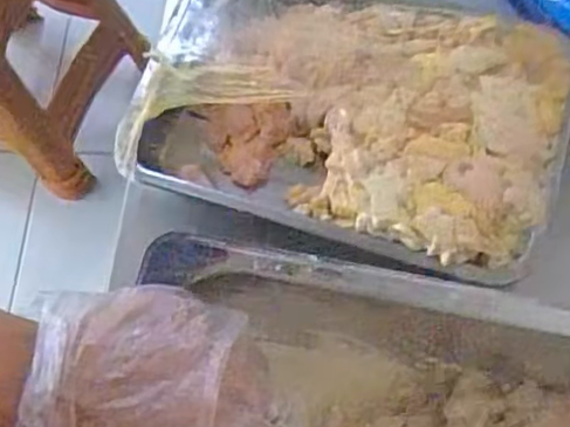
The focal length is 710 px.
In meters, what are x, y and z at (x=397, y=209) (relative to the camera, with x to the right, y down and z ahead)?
(0.076, -0.002, 0.482)

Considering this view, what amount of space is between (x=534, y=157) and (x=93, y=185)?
1.125 meters

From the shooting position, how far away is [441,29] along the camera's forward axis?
0.528 metres

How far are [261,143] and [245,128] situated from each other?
17mm

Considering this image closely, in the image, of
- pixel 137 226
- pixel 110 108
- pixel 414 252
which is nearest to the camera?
pixel 414 252

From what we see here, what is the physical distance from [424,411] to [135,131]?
0.273 m

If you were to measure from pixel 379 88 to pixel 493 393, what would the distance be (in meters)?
0.230

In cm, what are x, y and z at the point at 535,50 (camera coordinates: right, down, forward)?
(18.5, -12.1, 51.9)

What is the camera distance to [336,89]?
530 millimetres

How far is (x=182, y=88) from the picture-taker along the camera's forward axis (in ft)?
1.757

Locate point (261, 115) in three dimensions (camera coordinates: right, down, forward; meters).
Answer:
(-0.018, -0.074, 0.538)

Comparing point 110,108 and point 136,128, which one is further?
point 110,108

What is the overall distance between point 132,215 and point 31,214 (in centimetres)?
105.9

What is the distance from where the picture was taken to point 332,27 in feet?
1.777

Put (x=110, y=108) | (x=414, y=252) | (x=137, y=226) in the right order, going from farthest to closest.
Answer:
1. (x=110, y=108)
2. (x=137, y=226)
3. (x=414, y=252)

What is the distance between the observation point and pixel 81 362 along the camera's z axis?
0.320 m

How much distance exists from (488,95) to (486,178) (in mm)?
66

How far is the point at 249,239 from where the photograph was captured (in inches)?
19.48

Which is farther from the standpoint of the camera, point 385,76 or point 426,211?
point 385,76

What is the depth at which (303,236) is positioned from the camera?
19.22 inches

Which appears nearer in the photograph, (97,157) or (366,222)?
(366,222)

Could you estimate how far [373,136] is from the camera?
505 mm

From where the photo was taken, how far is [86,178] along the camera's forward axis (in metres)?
1.441
